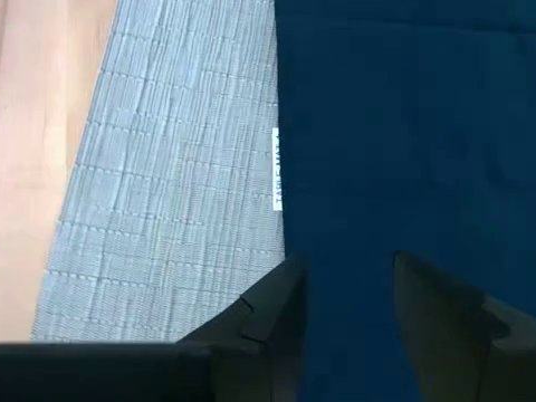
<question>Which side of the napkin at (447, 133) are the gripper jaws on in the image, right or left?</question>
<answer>Left</answer>
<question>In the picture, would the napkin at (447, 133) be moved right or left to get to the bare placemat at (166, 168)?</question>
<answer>Left</answer>
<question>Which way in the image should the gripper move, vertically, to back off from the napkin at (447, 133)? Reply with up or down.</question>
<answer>Down</answer>
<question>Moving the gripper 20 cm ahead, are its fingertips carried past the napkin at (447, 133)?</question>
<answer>Yes</answer>
